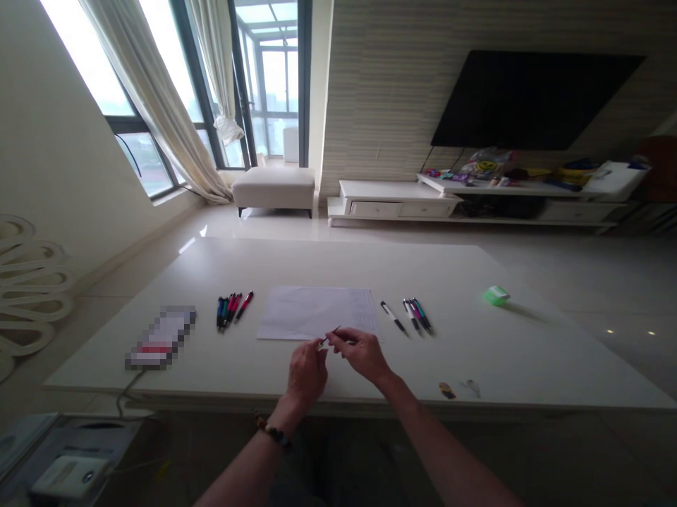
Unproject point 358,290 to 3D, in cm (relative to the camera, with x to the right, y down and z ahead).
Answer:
(5.8, 14.9, 69.3)

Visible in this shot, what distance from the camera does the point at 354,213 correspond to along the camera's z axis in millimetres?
1807

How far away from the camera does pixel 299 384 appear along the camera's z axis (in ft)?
1.308

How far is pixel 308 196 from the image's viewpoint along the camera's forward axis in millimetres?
1856

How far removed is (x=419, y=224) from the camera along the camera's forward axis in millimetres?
1930

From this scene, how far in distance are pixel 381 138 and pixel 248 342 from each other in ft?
6.936

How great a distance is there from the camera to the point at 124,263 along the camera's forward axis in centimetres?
138.1

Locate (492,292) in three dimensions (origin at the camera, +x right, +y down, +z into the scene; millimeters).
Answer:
(429, 145, 691)

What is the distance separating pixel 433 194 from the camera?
1.857 metres

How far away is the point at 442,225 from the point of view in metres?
2.033

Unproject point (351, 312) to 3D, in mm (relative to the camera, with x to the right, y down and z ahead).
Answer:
(31, 208, 610)

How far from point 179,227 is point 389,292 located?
77.09 inches

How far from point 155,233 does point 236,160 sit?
6.156 ft

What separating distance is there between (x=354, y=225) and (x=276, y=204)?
69.6cm

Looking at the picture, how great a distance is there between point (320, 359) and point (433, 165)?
2265mm

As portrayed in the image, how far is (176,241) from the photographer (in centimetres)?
182.8

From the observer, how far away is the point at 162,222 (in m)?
1.559
